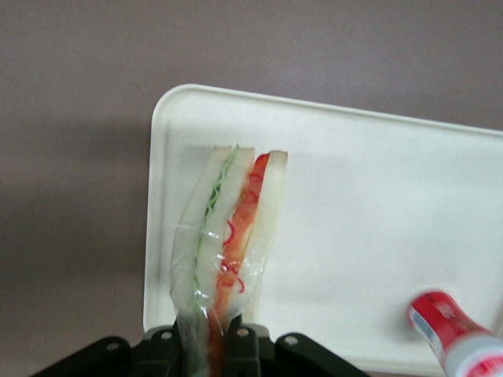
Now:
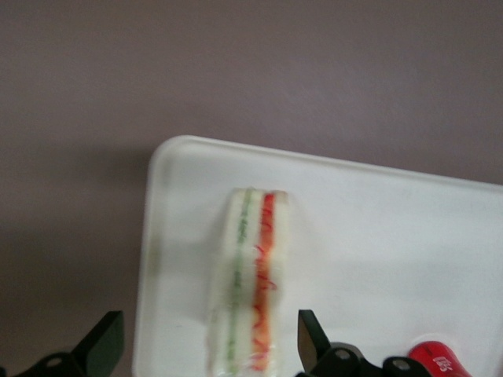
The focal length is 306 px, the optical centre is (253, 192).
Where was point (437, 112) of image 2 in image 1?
[449, 56]
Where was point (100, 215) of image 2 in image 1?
[102, 171]
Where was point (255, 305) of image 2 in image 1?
moved
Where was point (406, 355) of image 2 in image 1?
[409, 303]
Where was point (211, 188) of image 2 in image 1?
[215, 140]
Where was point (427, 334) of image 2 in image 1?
[430, 283]
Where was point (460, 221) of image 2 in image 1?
[467, 171]
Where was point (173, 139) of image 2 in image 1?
[175, 88]
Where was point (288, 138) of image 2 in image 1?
[294, 86]
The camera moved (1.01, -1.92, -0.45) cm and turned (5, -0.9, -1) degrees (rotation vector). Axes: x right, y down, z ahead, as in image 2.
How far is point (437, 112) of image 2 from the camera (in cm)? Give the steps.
Same point in image 1: (449, 56)
Lens distortion: small
Without the rotation = (449, 56) rotated by (-5, 0.9, 1) degrees = (451, 89)
Shift in y = 89 − 112 = -23 px
Pixels from centre = 89 − 192 = -103 px
Depth = (focal length × move down − pixels from centre × move ahead) ÷ shift = (306 × (-1.92) − (-103) × (-0.45)) ÷ (-23) = (-587.52 − 46.35) ÷ (-23) = -633.87 ÷ (-23) = 27.6 cm
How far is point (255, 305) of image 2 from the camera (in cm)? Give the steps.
Same point in image 1: it moved, so can't triangulate
Depth by eye ≈ 21.2 cm
